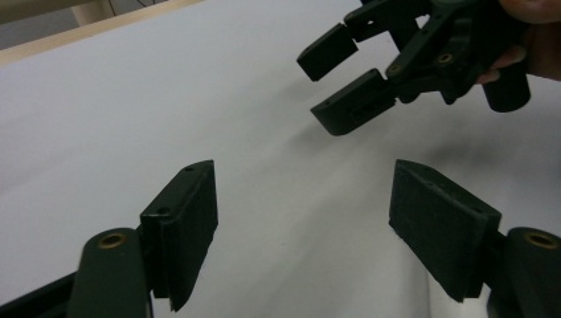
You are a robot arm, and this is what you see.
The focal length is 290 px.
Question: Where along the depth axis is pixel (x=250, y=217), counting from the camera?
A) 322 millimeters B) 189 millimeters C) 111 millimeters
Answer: B

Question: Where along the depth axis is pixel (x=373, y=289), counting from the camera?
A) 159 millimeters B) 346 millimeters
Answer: A

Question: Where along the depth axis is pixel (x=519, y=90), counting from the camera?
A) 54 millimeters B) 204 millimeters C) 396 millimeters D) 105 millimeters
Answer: B

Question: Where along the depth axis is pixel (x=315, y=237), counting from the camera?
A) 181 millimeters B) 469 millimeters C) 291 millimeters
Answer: A

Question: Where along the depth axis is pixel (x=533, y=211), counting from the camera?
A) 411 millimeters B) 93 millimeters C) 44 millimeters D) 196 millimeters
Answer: D

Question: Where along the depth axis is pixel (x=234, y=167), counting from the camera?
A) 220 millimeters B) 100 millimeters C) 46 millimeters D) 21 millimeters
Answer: A

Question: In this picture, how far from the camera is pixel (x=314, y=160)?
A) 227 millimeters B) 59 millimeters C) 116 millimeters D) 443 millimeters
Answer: A

